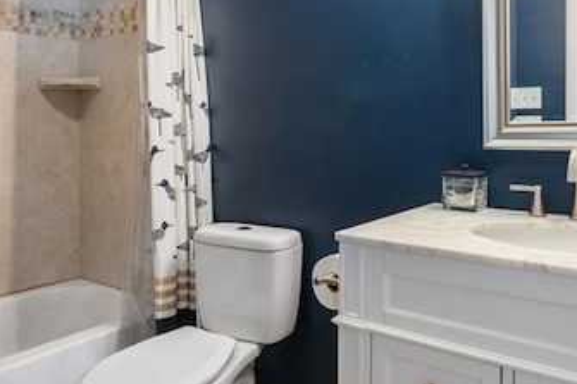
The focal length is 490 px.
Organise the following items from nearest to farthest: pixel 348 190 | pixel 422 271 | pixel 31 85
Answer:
pixel 422 271
pixel 348 190
pixel 31 85

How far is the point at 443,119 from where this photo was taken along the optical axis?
58.9 inches

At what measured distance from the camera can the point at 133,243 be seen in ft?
6.71

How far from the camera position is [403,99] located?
1559 mm

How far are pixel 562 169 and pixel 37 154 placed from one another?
2.37 metres

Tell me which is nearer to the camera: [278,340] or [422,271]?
[422,271]

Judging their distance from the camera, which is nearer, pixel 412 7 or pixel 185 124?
pixel 412 7

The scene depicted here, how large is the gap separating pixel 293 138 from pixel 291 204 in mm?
247

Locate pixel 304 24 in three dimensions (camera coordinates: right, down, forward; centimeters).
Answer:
(6, -62, 176)

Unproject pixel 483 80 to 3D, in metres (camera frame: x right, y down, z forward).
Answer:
(0.58, -0.33, 1.40)

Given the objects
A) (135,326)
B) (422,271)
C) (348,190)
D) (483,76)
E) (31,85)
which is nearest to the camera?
(422,271)

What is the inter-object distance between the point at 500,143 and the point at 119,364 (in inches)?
51.3

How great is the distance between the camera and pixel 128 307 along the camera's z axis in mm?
2108

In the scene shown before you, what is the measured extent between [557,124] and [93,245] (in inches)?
91.1

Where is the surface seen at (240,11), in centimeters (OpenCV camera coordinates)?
(-19, -74, 195)

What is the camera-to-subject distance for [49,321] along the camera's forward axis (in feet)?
8.66

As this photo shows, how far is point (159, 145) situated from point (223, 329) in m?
0.72

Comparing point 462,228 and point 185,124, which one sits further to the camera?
point 185,124

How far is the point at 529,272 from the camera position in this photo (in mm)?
967

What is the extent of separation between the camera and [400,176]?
5.25 feet

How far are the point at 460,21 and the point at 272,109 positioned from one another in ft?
2.54

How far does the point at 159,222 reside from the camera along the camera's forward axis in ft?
6.45

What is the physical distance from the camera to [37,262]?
263cm
